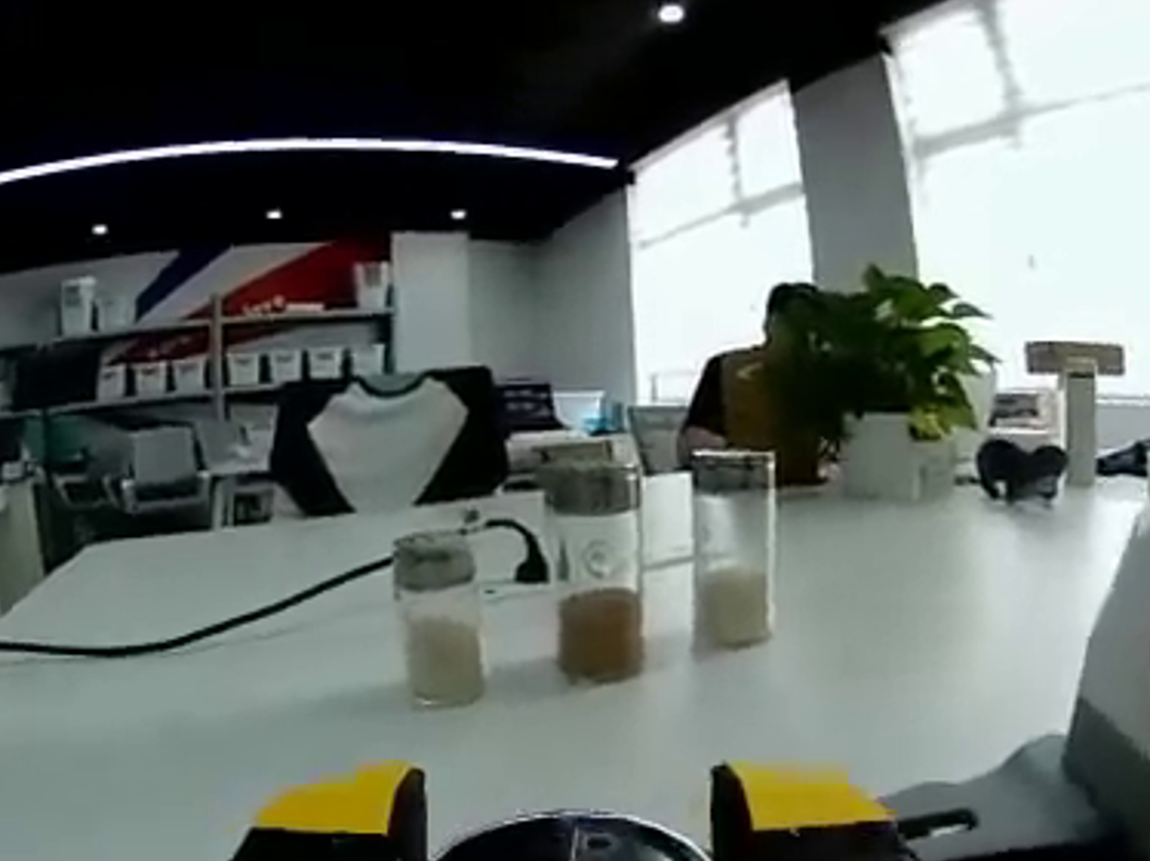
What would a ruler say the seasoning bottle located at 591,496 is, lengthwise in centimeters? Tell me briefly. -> The maximum extent of the seasoning bottle located at 591,496 is roughly 12.4 centimeters.
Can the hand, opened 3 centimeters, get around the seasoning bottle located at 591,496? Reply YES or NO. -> NO
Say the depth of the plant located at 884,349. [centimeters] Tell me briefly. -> The camera is separated from the plant located at 884,349 by 90.4 centimeters.
